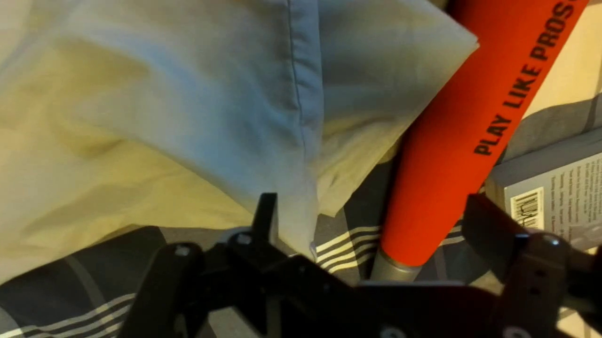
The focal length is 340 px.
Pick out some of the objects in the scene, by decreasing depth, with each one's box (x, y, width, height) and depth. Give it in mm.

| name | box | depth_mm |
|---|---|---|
| gray book | [485, 129, 117, 121] | 291 |
| red baseball bat | [381, 0, 207, 267] | 235 |

